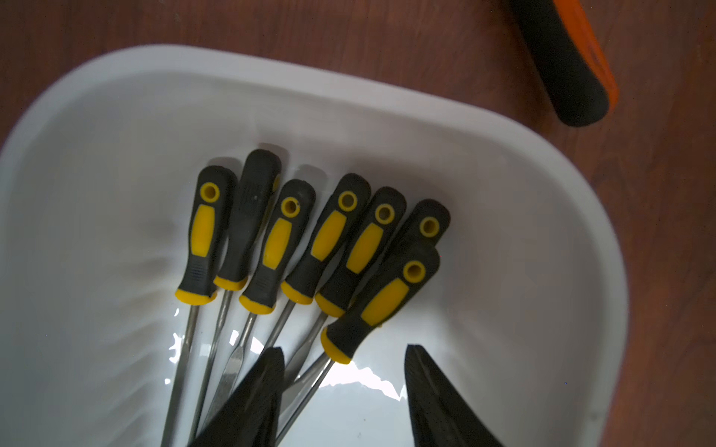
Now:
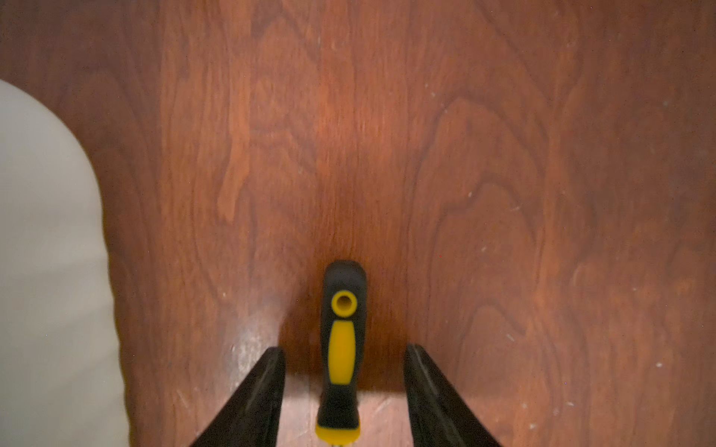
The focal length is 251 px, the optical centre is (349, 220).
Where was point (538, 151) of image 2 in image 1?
out of view
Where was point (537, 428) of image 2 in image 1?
out of view
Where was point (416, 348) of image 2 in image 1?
on the gripper
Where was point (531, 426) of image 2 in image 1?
out of view
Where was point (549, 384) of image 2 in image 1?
out of view
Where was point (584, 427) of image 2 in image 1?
out of view
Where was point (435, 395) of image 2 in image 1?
on the gripper
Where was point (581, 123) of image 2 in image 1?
out of view
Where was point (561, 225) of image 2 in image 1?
out of view
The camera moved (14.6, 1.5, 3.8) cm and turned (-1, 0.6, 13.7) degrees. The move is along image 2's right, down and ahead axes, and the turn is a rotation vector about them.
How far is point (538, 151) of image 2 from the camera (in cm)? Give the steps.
Same point in image 1: out of view, so can't triangulate
Estimated depth: about 9.2 cm
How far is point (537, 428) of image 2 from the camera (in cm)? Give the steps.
Same point in image 1: out of view, so can't triangulate
Estimated depth: about 10.2 cm
